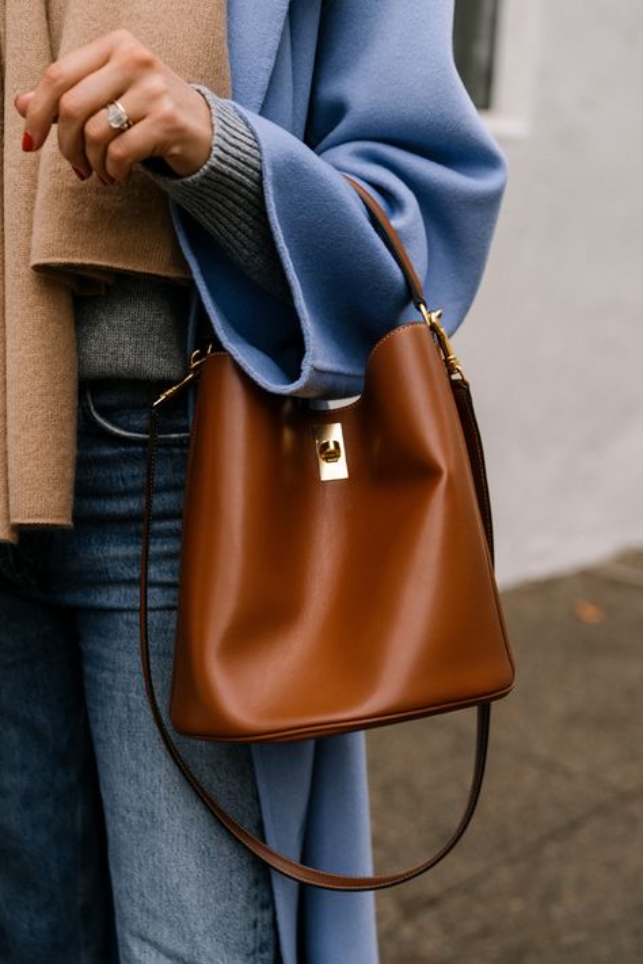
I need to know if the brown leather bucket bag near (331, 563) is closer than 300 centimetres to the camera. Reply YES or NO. YES
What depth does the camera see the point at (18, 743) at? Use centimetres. 140.3 centimetres
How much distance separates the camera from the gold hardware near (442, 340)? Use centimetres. 125.2 centimetres
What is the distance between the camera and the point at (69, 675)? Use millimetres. 1395 millimetres
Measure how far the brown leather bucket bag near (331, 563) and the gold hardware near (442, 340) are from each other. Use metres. 0.175 metres
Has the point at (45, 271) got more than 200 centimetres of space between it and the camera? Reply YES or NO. NO
